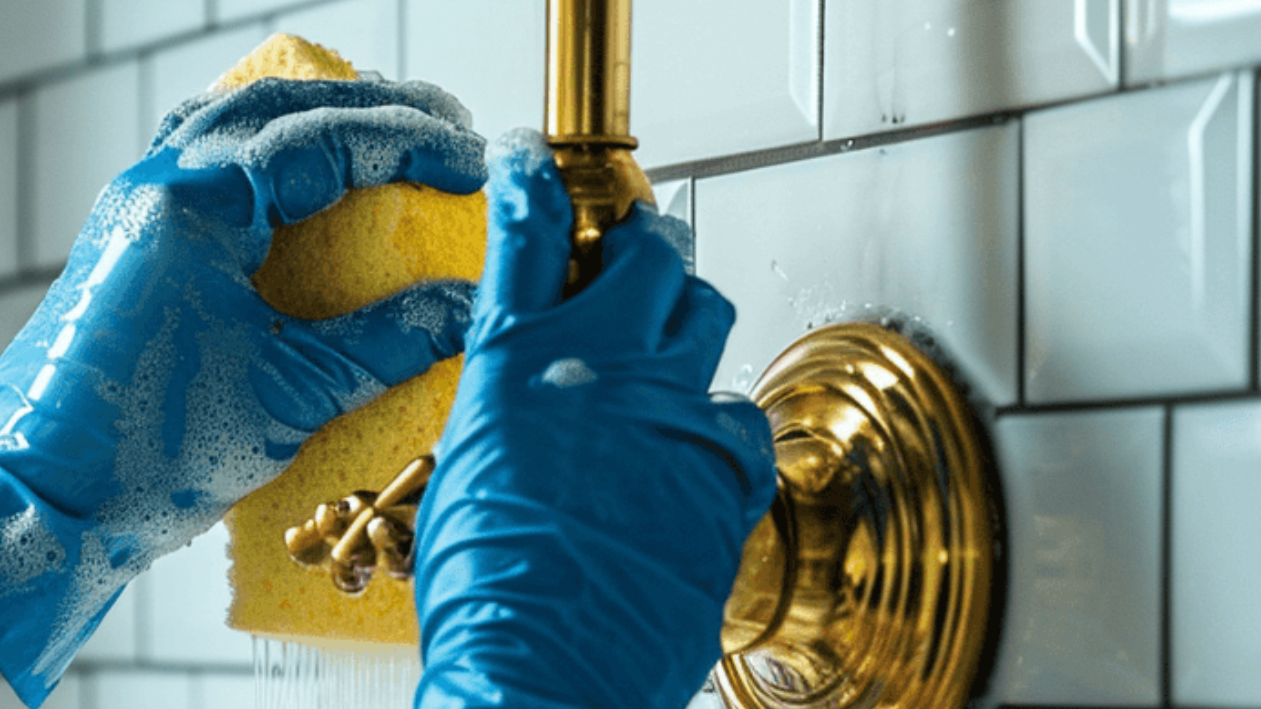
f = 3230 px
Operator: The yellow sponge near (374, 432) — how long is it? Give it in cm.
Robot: roughly 16.2cm
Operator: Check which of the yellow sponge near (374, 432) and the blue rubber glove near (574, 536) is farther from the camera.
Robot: the yellow sponge
